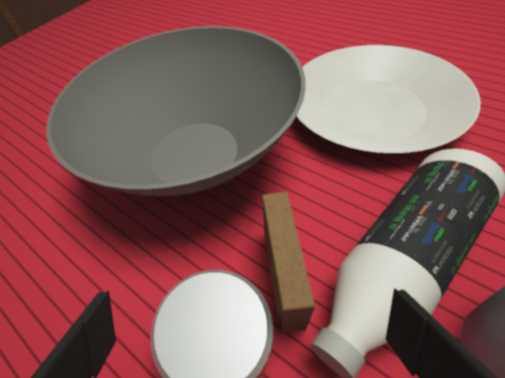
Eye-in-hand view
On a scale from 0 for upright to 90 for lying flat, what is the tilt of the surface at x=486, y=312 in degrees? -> 4 degrees
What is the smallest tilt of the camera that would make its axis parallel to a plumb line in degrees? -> 39 degrees
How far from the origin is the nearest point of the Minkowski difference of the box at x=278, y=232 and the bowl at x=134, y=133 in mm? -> 24 mm
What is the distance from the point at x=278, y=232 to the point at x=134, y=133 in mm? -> 224 mm
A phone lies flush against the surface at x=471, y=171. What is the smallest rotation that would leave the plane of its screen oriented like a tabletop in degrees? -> 4 degrees
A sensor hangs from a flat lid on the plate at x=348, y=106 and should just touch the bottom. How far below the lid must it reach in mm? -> 24 mm
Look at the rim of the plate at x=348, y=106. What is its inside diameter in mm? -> 191 mm
